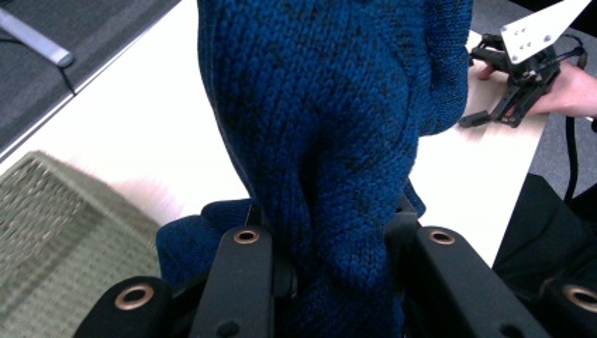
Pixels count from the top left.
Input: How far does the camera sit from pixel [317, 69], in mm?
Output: Roughly 67 mm from the viewpoint.
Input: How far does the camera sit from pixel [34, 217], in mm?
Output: Roughly 324 mm from the viewpoint.
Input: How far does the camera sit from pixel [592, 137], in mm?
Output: Roughly 1310 mm from the viewpoint.
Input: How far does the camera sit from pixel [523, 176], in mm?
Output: Roughly 430 mm from the viewpoint.
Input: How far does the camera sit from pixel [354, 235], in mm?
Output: Roughly 73 mm from the viewpoint.
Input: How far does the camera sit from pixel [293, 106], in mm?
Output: Roughly 68 mm from the viewpoint.
